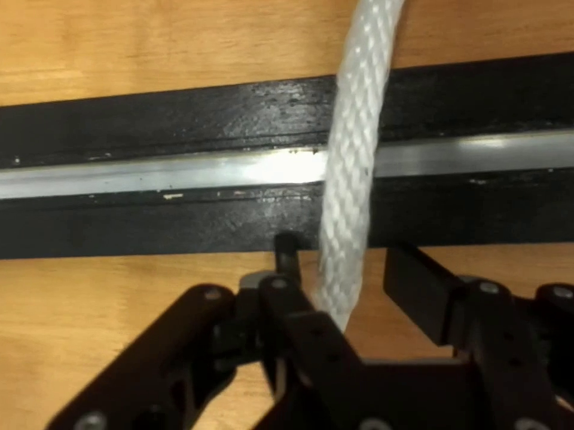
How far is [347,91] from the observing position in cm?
15.6

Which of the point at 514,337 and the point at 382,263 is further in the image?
the point at 382,263

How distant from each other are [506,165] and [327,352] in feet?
0.373

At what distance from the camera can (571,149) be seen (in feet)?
0.532

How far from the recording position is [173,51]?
23.6 cm

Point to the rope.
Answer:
(351,161)

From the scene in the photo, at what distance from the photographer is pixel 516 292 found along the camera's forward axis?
0.712 feet

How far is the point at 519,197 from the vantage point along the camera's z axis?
162 mm

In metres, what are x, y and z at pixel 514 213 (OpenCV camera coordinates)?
(0.082, -0.001, 0.163)

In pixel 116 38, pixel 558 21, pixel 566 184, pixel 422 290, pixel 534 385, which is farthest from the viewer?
pixel 116 38

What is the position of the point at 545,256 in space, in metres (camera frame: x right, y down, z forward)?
(0.123, 0.020, 0.215)

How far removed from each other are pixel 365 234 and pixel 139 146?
3.87 inches

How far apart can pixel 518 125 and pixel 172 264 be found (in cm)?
17.6

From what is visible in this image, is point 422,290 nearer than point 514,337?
No

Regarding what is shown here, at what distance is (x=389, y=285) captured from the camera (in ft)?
0.574

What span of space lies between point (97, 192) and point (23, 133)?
43 millimetres

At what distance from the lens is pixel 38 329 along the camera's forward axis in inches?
9.78

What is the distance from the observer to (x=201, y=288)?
119mm
